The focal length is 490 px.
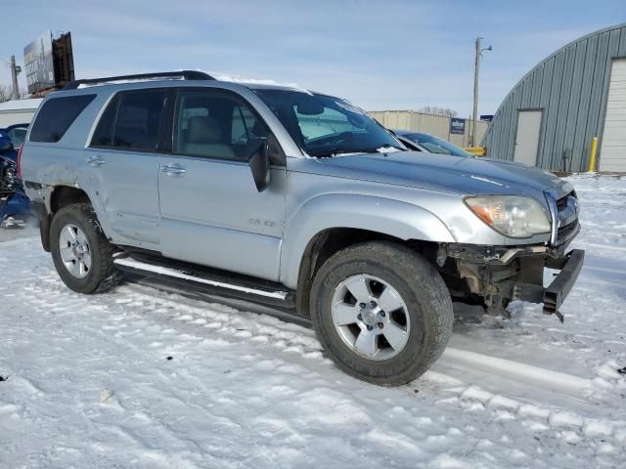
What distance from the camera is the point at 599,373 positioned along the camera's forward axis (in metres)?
3.19

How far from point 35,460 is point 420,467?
5.79 ft

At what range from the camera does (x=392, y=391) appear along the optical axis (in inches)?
117

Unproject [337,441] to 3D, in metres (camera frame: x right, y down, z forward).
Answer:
(0.12, 1.03, 2.45)

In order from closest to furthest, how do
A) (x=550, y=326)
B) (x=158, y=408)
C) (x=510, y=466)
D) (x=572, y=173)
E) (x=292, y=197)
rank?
1. (x=510, y=466)
2. (x=158, y=408)
3. (x=292, y=197)
4. (x=550, y=326)
5. (x=572, y=173)

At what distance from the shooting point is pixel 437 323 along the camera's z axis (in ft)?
9.18

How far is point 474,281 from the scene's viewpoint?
3.04 metres

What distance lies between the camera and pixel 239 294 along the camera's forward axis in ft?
11.6

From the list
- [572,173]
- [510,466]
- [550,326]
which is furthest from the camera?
[572,173]

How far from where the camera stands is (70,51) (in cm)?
3694

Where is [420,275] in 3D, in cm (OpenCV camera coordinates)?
(61, 23, 282)

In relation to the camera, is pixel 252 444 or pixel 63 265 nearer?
pixel 252 444

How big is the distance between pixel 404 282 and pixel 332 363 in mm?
848

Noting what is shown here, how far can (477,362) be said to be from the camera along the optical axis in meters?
3.34

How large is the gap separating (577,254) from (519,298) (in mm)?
767

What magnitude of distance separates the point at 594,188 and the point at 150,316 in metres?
12.8

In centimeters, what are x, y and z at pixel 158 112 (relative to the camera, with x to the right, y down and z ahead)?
(-125, -99, 400)

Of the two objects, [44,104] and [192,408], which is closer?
[192,408]

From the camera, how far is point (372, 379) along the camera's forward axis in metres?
3.02

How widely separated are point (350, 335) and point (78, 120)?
10.7 ft

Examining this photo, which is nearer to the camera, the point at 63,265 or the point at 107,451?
the point at 107,451

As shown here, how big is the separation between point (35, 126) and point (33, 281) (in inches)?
62.3

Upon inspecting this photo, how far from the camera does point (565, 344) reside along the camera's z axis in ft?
11.9
